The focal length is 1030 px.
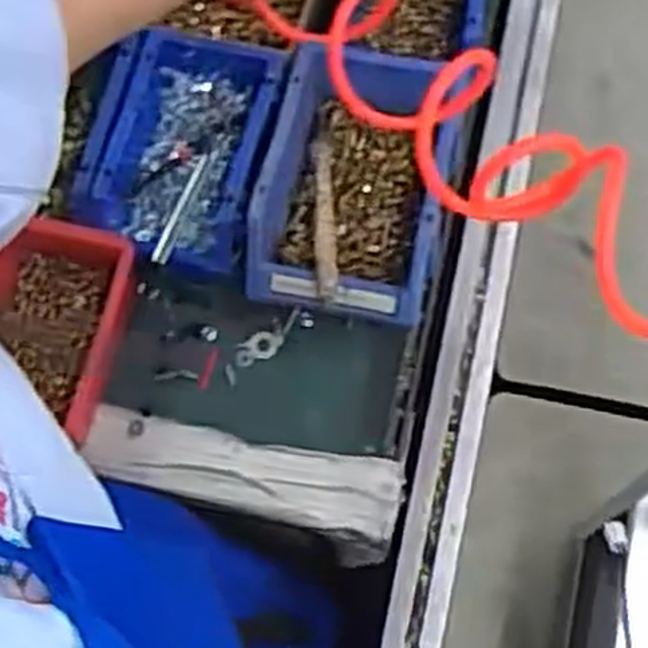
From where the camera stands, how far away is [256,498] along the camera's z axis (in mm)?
696

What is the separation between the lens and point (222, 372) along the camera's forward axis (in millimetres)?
728

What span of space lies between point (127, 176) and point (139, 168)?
0.034ft

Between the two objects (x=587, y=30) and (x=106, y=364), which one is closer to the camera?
(x=106, y=364)

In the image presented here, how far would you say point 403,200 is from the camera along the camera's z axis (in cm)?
74.5

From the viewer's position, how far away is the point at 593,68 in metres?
0.824

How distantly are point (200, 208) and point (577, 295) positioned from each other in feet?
0.914

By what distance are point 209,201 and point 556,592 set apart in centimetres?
36.3

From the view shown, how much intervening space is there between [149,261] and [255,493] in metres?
0.175

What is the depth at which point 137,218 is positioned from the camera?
2.426 ft

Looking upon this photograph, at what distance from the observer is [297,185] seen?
0.748m

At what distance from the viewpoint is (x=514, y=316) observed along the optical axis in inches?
29.18

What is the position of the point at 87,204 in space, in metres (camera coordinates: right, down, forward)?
(-0.160, -0.082, 0.707)

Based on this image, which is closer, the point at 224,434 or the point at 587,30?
the point at 224,434

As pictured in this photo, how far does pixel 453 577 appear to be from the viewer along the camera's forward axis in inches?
27.63

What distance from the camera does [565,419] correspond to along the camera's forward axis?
727 mm

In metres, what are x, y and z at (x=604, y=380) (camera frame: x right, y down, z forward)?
(0.198, 0.040, 0.723)

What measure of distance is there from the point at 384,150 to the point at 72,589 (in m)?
0.500

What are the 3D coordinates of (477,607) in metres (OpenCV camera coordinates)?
(0.104, 0.191, 0.704)

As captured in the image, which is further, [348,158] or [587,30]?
[587,30]

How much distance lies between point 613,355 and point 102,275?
1.205 feet
